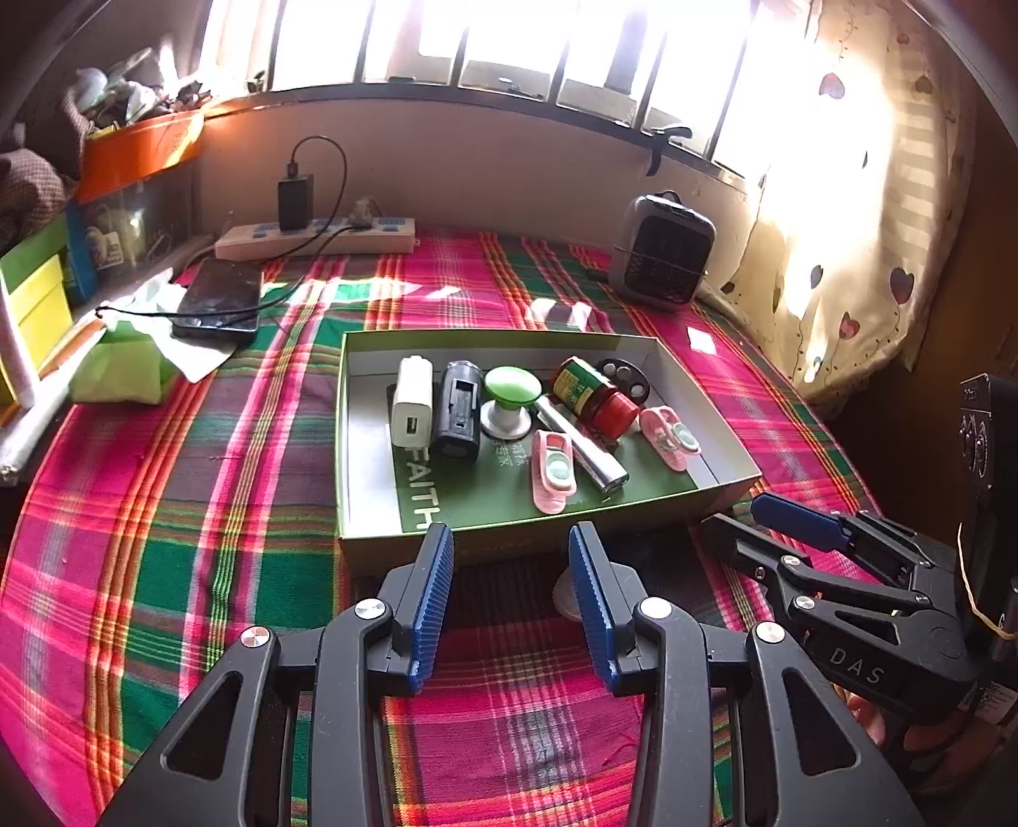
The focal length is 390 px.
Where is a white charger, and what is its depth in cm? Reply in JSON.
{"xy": [411, 400], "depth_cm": 19.6}
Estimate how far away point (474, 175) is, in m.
0.478
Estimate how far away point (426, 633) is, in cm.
7.8
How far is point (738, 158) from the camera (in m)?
0.481
